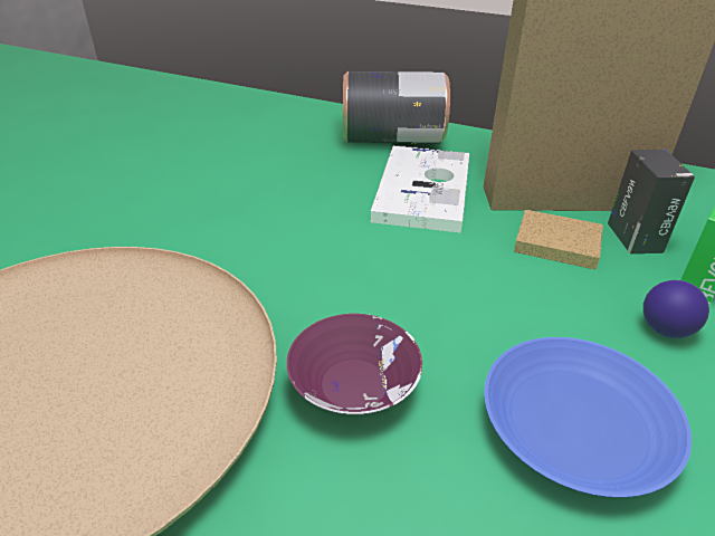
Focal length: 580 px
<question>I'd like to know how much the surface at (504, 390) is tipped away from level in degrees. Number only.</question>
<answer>38</answer>
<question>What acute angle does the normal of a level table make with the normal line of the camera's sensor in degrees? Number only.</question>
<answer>52</answer>
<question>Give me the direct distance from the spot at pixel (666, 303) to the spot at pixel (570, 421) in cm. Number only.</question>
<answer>11.2</answer>
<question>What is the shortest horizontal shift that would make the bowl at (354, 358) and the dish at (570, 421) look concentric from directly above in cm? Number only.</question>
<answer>13.4</answer>
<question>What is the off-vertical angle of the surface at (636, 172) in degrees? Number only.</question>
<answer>0</answer>
